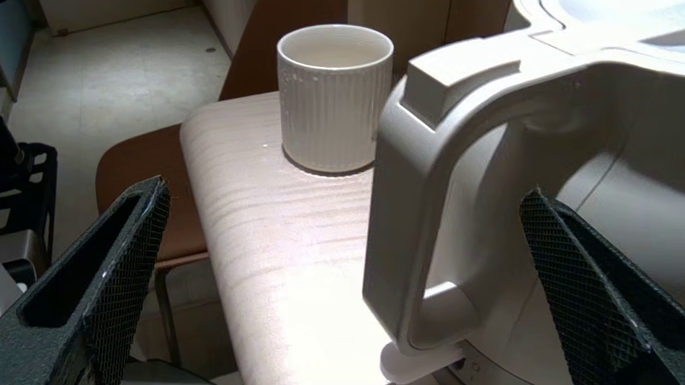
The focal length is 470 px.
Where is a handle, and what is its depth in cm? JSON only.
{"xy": [412, 226], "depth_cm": 15.2}
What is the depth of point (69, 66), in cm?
287.7
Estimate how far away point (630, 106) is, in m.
0.140
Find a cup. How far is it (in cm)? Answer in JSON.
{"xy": [335, 97], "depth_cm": 37.5}
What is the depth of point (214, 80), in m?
2.571
